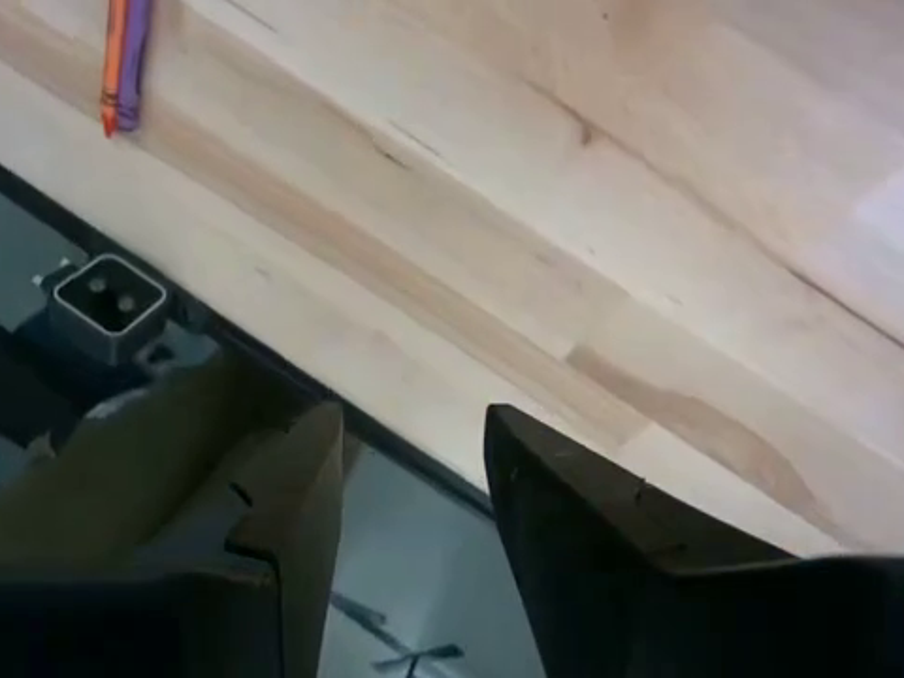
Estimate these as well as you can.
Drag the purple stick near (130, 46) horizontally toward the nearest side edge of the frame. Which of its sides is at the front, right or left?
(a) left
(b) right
a
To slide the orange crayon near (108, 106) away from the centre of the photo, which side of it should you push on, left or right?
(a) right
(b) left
a
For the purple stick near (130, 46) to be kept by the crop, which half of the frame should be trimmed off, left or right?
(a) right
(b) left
a
